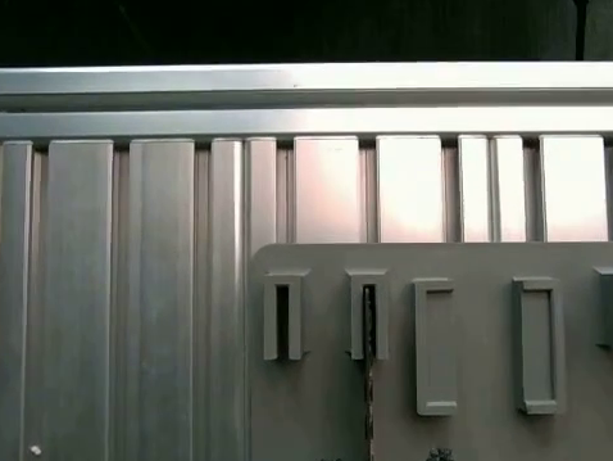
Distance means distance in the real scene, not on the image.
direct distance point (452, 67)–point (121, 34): 1.06 m
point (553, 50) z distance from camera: 1.08 m
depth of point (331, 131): 0.25 m
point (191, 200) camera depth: 0.25 m
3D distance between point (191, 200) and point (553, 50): 1.08 m
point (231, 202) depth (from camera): 0.25 m
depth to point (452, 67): 0.25 m
